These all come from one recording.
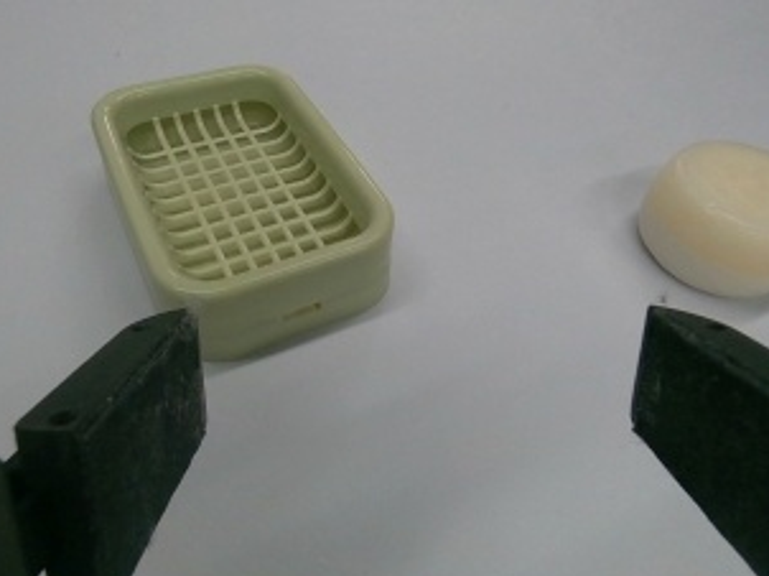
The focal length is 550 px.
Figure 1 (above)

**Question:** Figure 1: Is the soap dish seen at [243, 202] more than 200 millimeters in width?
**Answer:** No

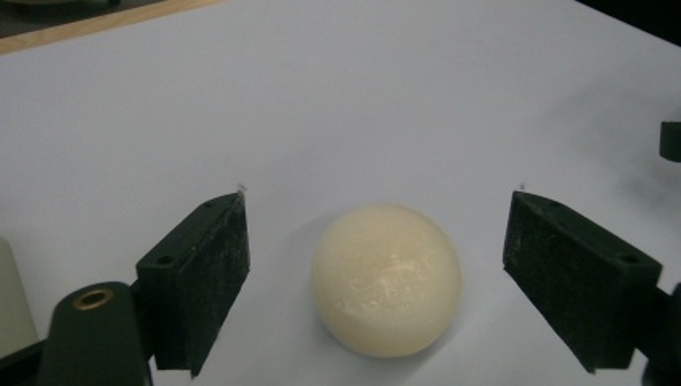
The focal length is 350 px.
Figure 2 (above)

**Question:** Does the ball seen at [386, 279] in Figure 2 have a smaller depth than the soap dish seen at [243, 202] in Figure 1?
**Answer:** Yes

